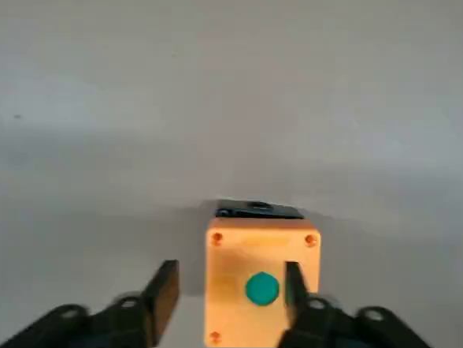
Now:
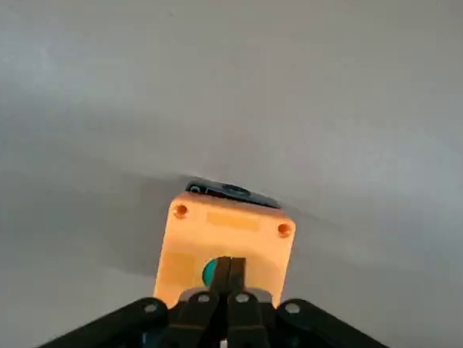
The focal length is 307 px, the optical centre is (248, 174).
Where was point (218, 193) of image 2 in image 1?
[245, 213]
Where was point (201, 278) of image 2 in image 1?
[245, 294]
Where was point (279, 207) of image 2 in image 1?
[302, 216]
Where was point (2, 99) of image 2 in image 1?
[37, 158]
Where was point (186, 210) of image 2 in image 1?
[221, 237]
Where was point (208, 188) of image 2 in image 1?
[235, 210]
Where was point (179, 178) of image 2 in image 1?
[205, 203]
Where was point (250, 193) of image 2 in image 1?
[273, 207]
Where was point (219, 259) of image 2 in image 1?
[259, 275]
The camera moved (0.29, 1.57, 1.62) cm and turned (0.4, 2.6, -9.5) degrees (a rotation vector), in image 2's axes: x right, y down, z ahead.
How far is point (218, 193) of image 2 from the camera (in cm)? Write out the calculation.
In image 1: (245, 213)
Lens distortion: small
Corrected for the turn = (245, 213) rotated by (-0.4, -2.6, 9.5) degrees = (225, 213)
Parallax in y = 213 - 193 = 20 px
Pixels from centre = 213 - 174 = 39 px
Depth = (focal length * move down - pixels from centre * move ahead) / parallax = (307 * 1.57 - 39 * 1.62) / 20 = (481.99 - 63.18) / 20 = 418.81 / 20 = 20.9 cm
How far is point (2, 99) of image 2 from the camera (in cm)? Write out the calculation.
In image 1: (37, 158)
Lens distortion: small
Corrected for the turn = (37, 158) rotated by (-0.4, -2.6, 9.5) degrees = (22, 123)
Parallax in y = 123 - 99 = 24 px
Pixels from centre = 123 - 174 = -51 px
Depth = (focal length * move down - pixels from centre * move ahead) / parallax = (307 * 1.57 - (-51) * 1.62) / 24 = (481.99 - (-82.62)) / 24 = 564.61 / 24 = 23.5 cm
